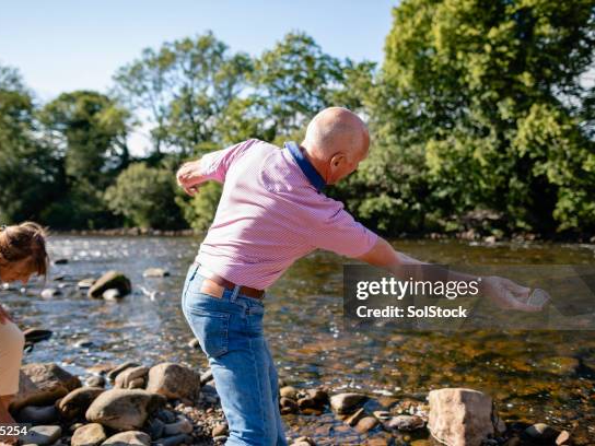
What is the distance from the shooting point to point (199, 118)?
47.2 metres

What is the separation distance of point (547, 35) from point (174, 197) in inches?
1104

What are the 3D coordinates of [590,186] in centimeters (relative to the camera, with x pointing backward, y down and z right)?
(-2291, -157, 1249)

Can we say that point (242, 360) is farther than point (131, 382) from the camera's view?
No

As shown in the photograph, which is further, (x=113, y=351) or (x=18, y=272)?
(x=113, y=351)

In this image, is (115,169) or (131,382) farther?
(115,169)

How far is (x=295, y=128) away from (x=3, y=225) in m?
32.6

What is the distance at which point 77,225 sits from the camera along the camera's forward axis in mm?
45836

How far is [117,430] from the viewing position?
464cm

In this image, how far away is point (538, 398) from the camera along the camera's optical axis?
5424 mm

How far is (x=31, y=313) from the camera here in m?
10.5

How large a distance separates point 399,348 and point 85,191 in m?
45.1

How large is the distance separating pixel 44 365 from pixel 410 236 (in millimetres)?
24312

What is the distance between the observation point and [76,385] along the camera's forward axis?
18.1 feet

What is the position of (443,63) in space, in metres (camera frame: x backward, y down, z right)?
(-25.34, -7.57, 6.94)

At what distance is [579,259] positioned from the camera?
15650 mm

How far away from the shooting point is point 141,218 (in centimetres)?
4146

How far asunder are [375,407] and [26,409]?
11.0 feet

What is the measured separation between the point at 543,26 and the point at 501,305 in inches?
913

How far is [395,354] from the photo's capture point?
276 inches

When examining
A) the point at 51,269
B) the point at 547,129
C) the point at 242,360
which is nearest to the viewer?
the point at 242,360

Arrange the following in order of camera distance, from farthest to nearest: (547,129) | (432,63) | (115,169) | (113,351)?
(115,169), (432,63), (547,129), (113,351)

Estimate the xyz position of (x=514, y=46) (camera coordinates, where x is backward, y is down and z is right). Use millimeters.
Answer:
(-22964, -7591, 9322)
